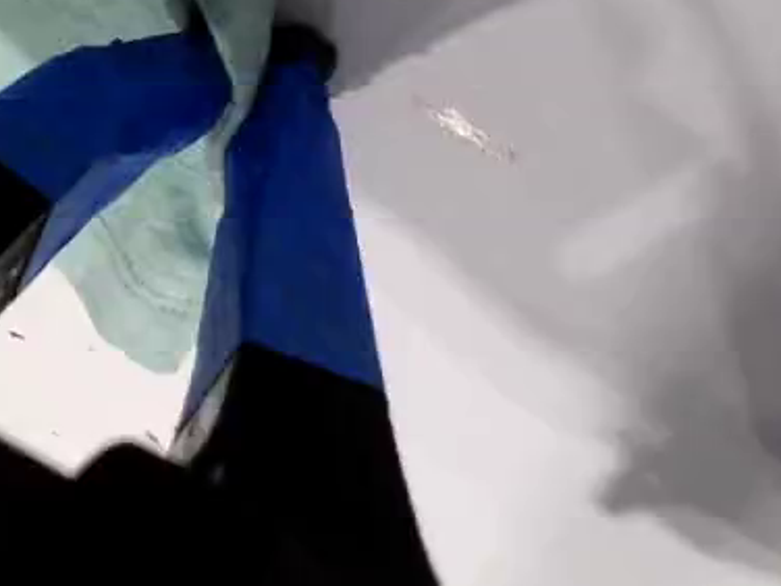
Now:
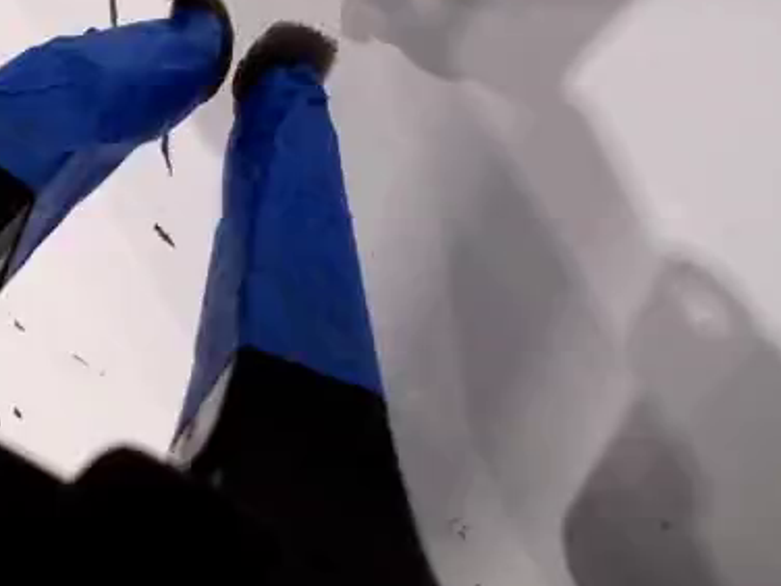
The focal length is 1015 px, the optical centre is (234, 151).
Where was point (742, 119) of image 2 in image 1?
out of view
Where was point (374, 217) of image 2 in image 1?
[643, 187]
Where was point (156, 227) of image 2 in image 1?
hidden
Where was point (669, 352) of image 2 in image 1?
out of view
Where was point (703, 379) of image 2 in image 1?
out of view
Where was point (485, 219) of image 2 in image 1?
out of view
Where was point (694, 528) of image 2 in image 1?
out of view
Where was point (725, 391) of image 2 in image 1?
out of view
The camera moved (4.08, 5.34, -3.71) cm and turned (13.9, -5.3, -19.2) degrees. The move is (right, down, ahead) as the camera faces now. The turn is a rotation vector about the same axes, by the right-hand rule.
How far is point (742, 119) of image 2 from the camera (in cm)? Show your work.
Match in image 1: out of view, so can't triangulate
Depth by eye ≈ 13.9 cm
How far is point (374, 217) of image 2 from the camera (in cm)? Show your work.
Match in image 1: (643, 187)
Lens distortion: small
Without the rotation = (643, 187) rotated by (-13.9, 5.3, 19.2) degrees = (701, 610)
Shift in y = 610 - 217 = 393 px
Pixels from centre = 610 - 151 = 459 px
Depth = (focal length · move down - pixels from centre · move ahead) / shift = (1015 · 5.34 - 459 · (-3.71)) / 393 = (5420.1 - (-1702.89)) / 393 = 7122.99 / 393 = 18.1 cm
